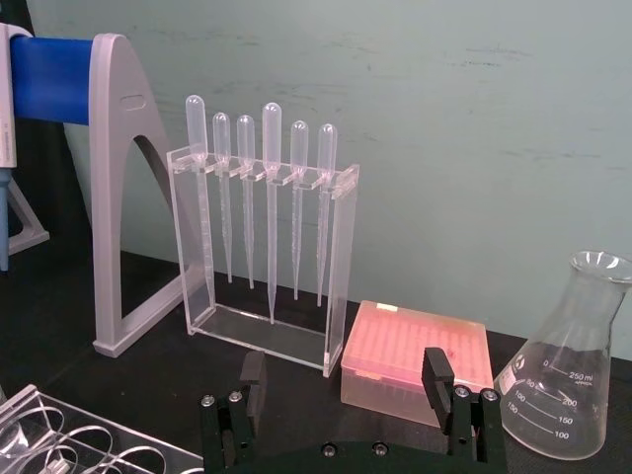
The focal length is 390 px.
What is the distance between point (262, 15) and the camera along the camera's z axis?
0.636m

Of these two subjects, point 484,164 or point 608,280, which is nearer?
point 608,280

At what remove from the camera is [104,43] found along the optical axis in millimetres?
301

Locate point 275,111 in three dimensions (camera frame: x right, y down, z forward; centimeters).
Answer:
(-3.1, -9.8, 30.2)

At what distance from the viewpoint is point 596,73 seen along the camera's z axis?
530 millimetres

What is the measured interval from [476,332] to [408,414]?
9.2 centimetres

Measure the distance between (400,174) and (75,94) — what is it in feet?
1.639

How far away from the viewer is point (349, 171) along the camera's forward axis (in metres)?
0.302

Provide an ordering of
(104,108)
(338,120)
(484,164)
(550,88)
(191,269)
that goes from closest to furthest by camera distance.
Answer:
1. (104,108)
2. (191,269)
3. (550,88)
4. (484,164)
5. (338,120)

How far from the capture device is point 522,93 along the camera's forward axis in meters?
0.567

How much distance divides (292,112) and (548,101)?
1.318ft

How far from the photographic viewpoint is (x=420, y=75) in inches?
23.58

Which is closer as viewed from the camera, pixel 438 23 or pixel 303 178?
pixel 303 178

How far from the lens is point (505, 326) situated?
74.4 centimetres

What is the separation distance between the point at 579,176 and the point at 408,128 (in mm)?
270

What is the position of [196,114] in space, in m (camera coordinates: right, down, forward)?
(-0.096, -0.099, 0.312)

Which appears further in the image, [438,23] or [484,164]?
[484,164]

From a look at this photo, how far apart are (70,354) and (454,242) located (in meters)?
0.602

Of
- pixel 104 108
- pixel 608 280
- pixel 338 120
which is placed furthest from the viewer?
pixel 338 120

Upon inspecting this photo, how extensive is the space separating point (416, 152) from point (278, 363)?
17.24 inches

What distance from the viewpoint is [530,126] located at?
0.583m

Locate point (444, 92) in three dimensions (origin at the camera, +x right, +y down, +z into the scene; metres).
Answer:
(0.201, -0.225, 0.599)

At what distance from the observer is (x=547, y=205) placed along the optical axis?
0.626 m
